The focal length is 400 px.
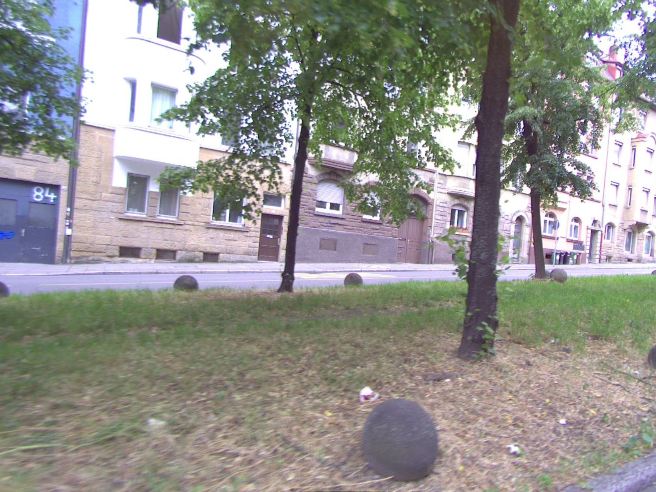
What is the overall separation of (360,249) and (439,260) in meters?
5.10

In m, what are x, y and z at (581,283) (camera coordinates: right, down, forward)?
(6.61, 0.94, 10.20)

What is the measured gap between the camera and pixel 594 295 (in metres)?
7.91

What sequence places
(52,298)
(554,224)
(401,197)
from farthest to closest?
(554,224), (401,197), (52,298)

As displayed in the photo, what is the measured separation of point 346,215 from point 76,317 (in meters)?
16.4

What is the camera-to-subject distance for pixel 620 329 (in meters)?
5.69

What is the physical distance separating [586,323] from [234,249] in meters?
14.7

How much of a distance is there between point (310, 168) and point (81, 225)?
971 cm

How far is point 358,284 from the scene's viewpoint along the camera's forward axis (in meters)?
9.57

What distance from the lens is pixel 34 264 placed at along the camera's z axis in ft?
45.3

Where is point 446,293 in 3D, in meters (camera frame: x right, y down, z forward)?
(2.39, 0.92, 8.03)

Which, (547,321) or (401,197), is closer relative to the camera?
(547,321)

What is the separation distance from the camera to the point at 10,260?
14.4m

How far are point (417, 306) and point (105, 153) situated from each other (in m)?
14.1

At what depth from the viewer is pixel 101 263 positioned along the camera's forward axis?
1439cm

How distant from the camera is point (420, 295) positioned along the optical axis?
7.83m

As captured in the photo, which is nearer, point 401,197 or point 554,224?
point 401,197

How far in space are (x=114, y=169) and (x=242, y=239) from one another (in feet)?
18.3

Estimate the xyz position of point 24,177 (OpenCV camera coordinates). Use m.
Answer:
(-10.64, -2.30, 14.71)

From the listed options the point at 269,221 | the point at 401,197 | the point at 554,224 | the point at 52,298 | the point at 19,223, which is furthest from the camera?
the point at 554,224

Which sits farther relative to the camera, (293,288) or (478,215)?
(293,288)

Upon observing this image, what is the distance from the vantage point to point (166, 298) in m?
6.36

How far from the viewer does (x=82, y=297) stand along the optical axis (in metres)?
6.07
